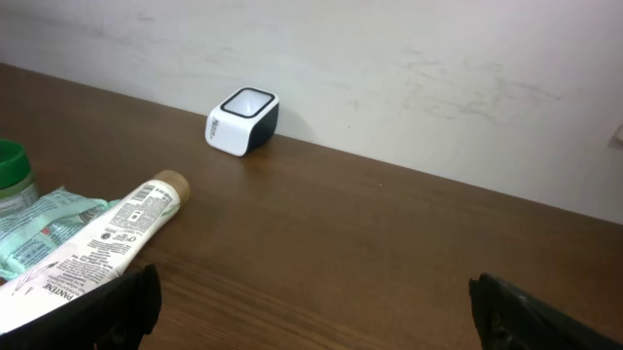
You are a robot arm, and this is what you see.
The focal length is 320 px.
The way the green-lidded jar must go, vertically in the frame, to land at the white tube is down.
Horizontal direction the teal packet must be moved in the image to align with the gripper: right.
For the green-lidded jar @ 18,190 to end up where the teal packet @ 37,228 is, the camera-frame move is 0.02 m right, 0.03 m down and 0.01 m back.
